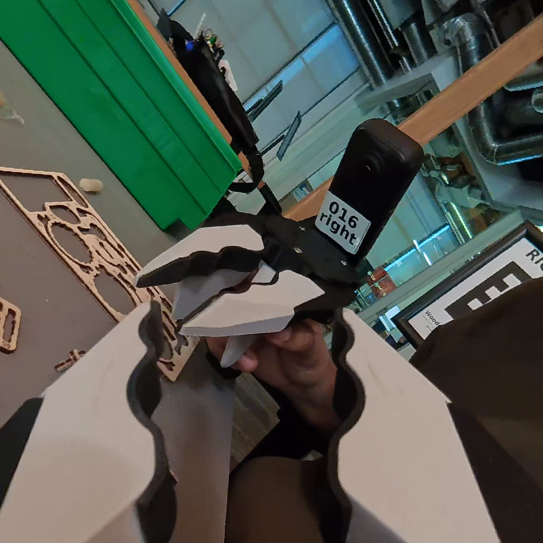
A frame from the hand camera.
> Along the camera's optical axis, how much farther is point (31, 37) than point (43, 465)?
About 34.5 centimetres.
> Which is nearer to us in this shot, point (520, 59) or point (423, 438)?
The nearer one is point (423, 438).
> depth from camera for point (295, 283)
Depth: 24.6 centimetres.
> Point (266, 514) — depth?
It's about 23.0 centimetres away.
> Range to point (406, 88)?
Somewhere near 469.6 centimetres.
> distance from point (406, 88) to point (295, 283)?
My estimate is 496.7 centimetres.
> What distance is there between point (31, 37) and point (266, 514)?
approx 44.9 centimetres
